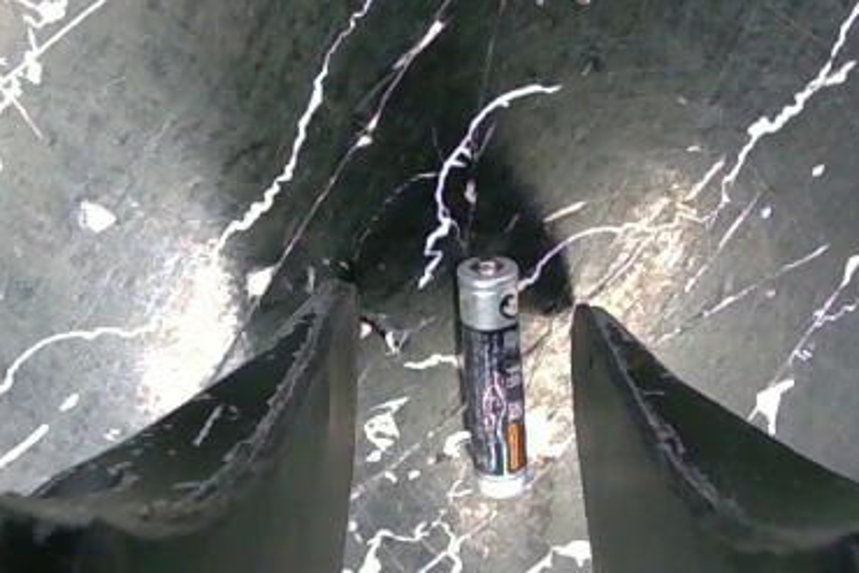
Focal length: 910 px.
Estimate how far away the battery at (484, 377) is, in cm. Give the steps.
Physical size: about 1.0 cm
Edge pixels: (460, 379), (520, 376)
Apparent size = sqrt((520 - 460)^2 + (379 - 376)^2) = 60 px
Distance = focal length * physical size / apparent size = 910 * 1.0 / 60 = 15.2 cm
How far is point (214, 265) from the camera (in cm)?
14.7
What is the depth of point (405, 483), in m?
0.17
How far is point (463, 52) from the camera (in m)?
0.14
